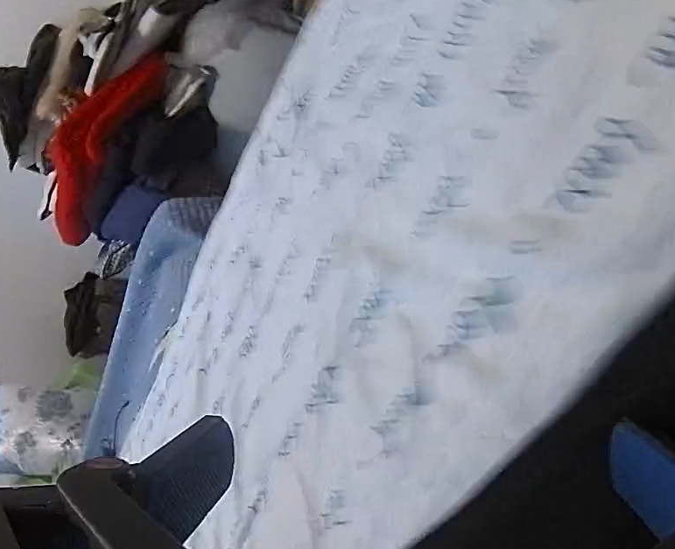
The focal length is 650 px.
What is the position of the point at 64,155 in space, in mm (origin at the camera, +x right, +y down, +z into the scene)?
(-881, -374, 1946)

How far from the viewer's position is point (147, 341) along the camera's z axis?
1330mm

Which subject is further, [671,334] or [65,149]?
[65,149]

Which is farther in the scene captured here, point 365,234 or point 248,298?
point 248,298

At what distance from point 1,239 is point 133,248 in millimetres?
1276

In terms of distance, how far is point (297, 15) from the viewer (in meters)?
2.065

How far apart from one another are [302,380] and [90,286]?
3.114 meters

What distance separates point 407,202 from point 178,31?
2.144 meters

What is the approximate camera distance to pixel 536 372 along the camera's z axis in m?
0.177

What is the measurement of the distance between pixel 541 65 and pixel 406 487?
15.6 cm

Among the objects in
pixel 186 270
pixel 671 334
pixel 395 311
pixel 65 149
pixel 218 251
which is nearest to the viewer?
pixel 671 334

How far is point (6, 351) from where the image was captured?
3.065 m

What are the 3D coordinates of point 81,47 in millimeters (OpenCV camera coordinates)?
(-931, -797, 2119)

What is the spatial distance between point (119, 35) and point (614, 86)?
2.189m

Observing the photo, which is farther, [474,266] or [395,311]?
[395,311]

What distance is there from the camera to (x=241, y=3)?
2025 mm

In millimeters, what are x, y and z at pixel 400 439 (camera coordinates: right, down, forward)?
(23, 62, 239)

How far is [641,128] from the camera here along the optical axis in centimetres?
15.9

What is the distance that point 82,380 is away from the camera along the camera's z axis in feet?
8.850

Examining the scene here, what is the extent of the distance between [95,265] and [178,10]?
1.526 metres

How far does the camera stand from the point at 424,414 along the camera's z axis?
22.8cm

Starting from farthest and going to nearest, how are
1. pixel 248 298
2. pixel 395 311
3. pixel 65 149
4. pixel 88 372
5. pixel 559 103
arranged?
1. pixel 88 372
2. pixel 65 149
3. pixel 248 298
4. pixel 395 311
5. pixel 559 103

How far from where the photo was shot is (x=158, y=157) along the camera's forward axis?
6.463 ft
